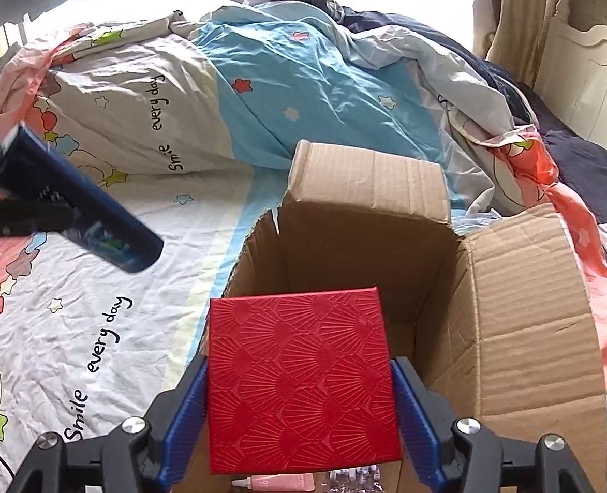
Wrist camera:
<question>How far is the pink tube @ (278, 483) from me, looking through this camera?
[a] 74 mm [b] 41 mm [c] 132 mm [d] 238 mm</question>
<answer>d</answer>
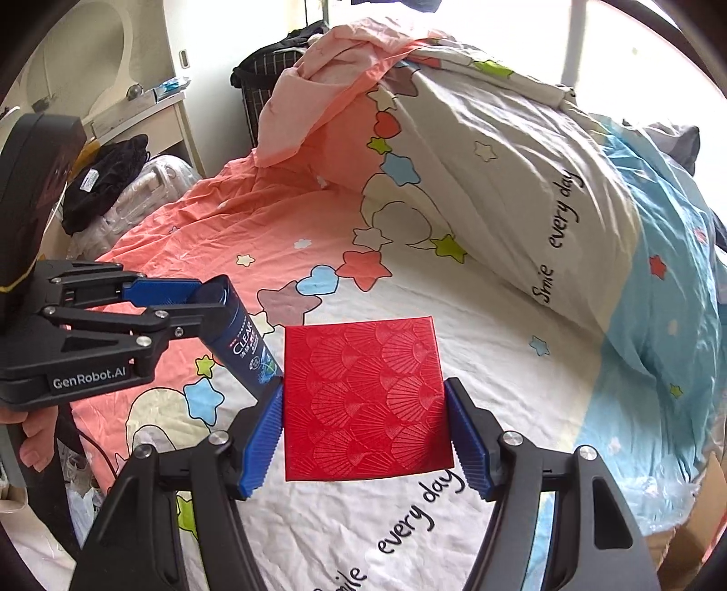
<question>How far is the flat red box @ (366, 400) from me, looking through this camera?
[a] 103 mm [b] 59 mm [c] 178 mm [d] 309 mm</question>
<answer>a</answer>
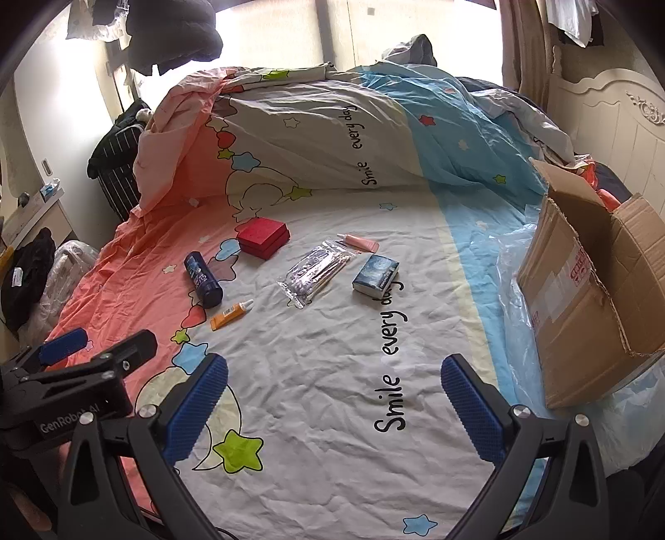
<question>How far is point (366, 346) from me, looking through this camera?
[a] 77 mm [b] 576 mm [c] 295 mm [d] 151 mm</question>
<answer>c</answer>
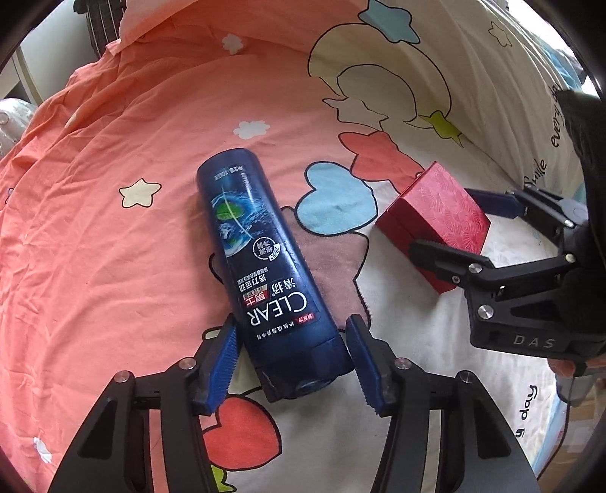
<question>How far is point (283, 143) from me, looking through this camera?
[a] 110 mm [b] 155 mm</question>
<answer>b</answer>
